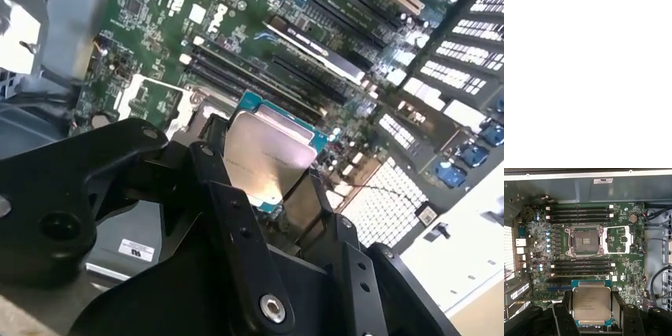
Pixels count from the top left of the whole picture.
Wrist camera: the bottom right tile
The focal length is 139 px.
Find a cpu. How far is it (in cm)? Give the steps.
Pixel: (591, 304)
Edge pixels: (591, 280), (591, 324)
Size in the image = 324 - 280 = 44 px
Actual size ≈ 4.9 cm
Distance from the camera = focal length × actual size / size in the image = 139 × 4.9 / 44 = 15.5 cm
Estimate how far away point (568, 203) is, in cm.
33.6
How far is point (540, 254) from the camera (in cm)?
34.1
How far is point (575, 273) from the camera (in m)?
0.34
